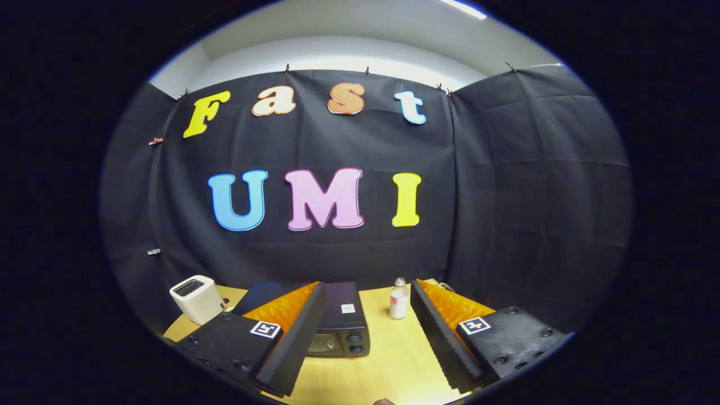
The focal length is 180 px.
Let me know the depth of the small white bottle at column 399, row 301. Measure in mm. 500 millimetres
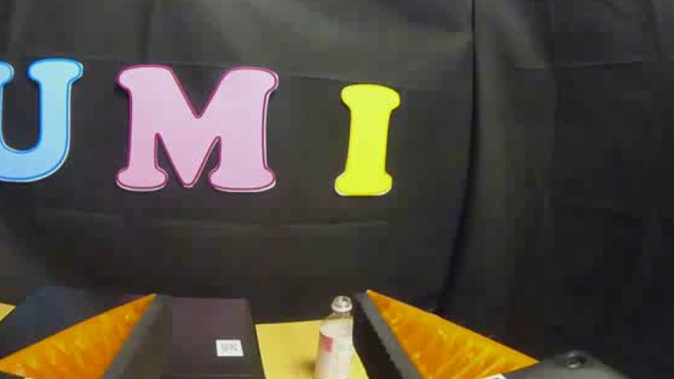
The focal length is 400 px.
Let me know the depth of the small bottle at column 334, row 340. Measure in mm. 587 millimetres
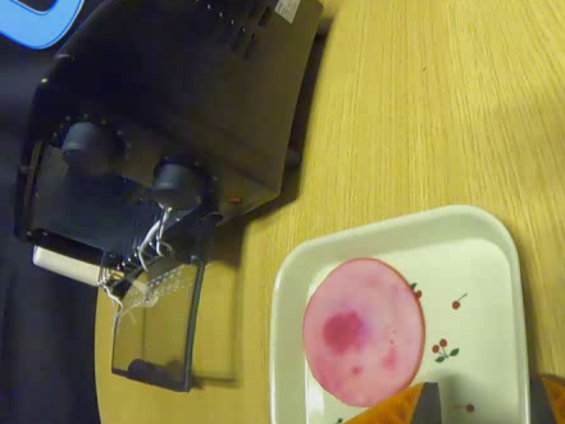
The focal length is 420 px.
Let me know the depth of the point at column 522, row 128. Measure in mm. 173 millimetres
